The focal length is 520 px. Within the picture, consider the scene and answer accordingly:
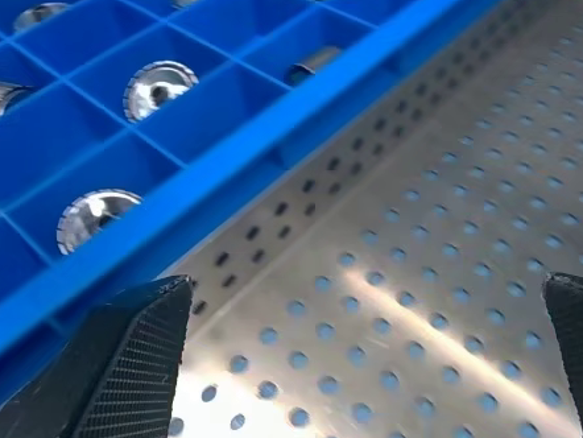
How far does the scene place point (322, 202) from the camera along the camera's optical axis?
23.7 cm

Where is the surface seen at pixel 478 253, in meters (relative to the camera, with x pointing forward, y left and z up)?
(0.229, -0.083, -0.016)

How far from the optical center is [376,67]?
0.726 ft

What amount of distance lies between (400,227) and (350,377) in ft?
0.250

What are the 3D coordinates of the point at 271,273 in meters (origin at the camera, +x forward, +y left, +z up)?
(0.228, 0.009, -0.024)

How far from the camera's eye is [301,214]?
0.750 ft

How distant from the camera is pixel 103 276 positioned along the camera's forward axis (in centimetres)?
15.7

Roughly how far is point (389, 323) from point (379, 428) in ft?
0.139

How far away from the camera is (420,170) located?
26.0 cm

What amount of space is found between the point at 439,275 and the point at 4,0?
28.8 centimetres

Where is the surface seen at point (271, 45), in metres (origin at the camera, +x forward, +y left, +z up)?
(0.263, 0.010, 0.087)

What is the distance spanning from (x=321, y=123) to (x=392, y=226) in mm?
62

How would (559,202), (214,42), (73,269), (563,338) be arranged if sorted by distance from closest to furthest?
(563,338), (73,269), (559,202), (214,42)

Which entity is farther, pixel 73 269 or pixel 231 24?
pixel 231 24

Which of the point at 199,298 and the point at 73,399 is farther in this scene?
the point at 199,298

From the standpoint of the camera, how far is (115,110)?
0.272 metres

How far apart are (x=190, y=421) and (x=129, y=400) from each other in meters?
0.133

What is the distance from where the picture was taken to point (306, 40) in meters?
0.279

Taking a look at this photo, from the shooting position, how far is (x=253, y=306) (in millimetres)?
219

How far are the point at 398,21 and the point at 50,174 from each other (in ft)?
0.602

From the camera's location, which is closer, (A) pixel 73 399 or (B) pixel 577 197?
(A) pixel 73 399

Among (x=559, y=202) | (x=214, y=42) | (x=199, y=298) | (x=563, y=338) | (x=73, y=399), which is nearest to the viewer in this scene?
(x=73, y=399)

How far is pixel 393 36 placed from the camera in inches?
8.81
